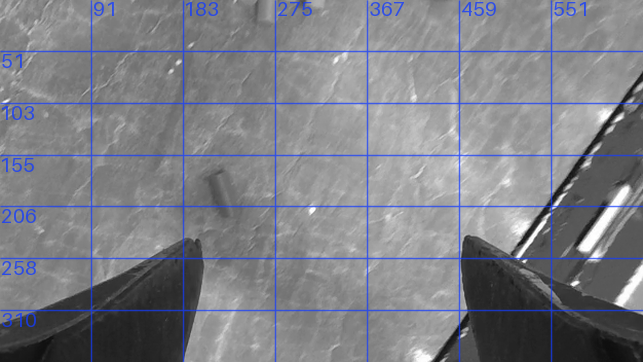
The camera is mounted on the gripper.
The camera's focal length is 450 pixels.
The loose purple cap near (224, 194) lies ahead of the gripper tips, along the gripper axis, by 4.1 in.
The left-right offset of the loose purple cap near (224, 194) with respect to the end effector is 2.8 in to the left.
